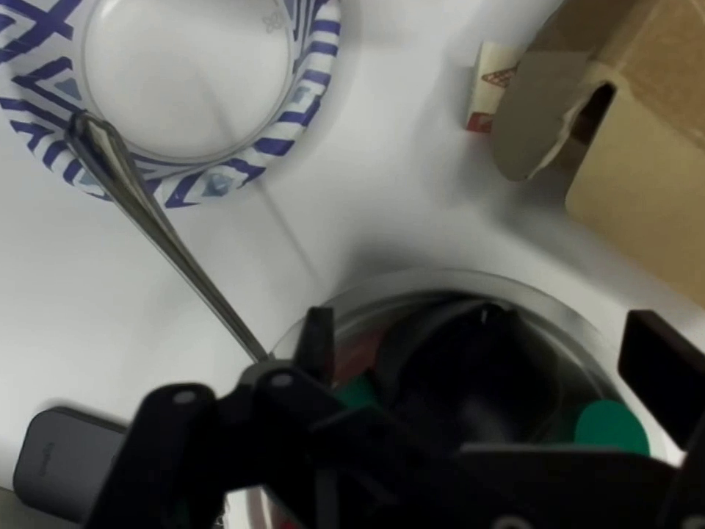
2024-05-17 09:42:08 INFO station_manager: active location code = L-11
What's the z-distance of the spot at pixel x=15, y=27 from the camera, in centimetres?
23.8

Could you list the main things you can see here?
Plate, metal utensil, round metal container, cardboard box, small carton, dark grey device, black gripper

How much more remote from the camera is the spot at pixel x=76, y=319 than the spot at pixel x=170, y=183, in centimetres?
4.3

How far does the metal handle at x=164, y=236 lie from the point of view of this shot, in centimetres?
18.1

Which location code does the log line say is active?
The active location code is L-11.

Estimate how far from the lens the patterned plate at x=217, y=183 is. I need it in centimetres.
22.2

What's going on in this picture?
A black gripper hovers over a round metal container on a white surface, with tableware, a cardboard box and a few other items nearby.

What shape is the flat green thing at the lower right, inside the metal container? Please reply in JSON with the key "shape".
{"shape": "round"}

